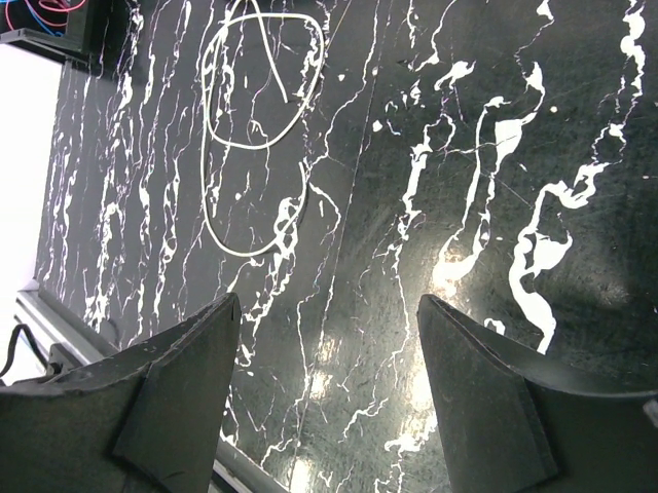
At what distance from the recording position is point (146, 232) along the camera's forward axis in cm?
42.1

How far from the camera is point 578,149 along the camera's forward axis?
0.598 ft

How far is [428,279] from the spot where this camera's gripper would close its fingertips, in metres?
0.093

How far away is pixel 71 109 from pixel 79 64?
0.064m

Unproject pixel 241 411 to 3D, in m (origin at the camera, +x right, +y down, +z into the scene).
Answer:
(-0.073, 0.127, 0.316)

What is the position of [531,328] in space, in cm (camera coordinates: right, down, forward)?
(9.5, 3.7, 19.1)

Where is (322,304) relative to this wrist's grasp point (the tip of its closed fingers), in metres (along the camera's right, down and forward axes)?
(-0.005, 0.017, 0.121)

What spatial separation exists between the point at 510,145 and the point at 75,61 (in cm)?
62.8

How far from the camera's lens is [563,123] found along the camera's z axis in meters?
0.187

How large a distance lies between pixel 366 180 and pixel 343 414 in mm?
149

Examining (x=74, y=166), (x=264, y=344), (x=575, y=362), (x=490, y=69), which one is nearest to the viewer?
(x=575, y=362)

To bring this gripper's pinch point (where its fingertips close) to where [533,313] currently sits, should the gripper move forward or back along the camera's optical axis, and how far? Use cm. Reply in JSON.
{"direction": "forward", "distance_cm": 4.2}

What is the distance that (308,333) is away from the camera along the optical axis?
27.7 cm

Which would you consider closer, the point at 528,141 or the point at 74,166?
the point at 528,141

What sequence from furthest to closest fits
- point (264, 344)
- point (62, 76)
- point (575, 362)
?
1. point (62, 76)
2. point (264, 344)
3. point (575, 362)

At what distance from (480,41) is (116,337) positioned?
17.94 inches

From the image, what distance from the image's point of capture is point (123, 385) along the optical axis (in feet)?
0.222

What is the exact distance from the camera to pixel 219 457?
0.333 m

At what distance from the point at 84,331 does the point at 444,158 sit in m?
0.501

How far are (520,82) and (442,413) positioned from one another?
167mm

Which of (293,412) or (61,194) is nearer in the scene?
(293,412)

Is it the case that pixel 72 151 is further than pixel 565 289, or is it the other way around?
pixel 72 151

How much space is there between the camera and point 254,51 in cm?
32.7

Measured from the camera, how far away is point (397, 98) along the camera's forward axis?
0.796 feet

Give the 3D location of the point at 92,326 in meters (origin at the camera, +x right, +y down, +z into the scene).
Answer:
(-0.299, 0.093, 0.496)

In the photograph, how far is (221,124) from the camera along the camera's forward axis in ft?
1.149

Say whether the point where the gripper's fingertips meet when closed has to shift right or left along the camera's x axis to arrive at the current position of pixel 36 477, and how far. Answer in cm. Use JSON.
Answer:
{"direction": "left", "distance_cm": 3.6}
